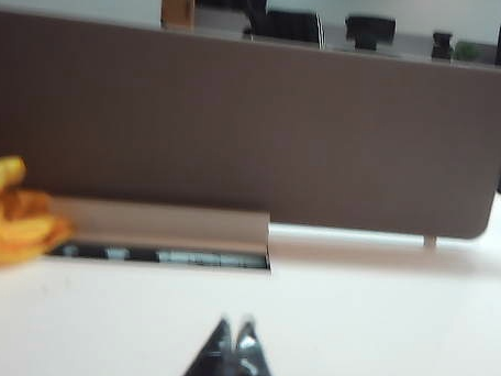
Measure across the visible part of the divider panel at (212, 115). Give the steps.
True span ≈ 29.1 cm
Edge pixels: (202, 205), (222, 39)
Span in pixels = √((222 - 202)² + (205 - 39)²) = 167 px
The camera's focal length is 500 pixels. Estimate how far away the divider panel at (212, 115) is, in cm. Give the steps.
Distance from the camera = focal length × true span / span in pixels = 500 × 29.1 / 167 = 87.1 cm
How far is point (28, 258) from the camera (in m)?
0.740
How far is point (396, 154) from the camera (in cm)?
89.3
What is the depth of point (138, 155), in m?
0.841
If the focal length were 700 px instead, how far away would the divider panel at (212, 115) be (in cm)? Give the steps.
Distance from the camera = focal length × true span / span in pixels = 700 × 29.1 / 167 = 122.0 cm
